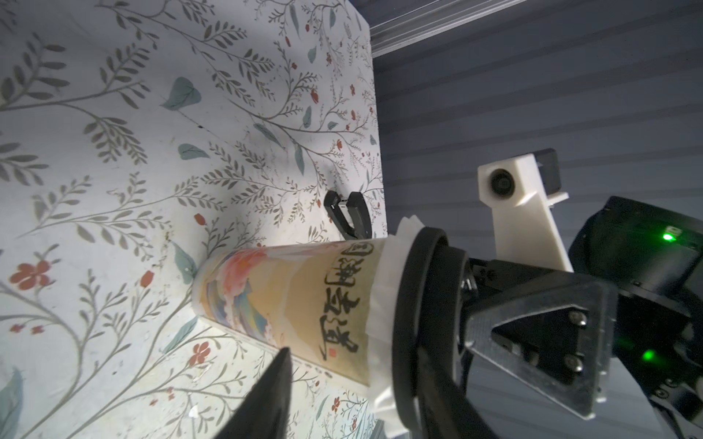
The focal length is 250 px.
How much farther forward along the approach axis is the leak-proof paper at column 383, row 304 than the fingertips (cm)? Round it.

Roughly 1 centimeter.

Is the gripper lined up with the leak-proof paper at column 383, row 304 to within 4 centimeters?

Yes.

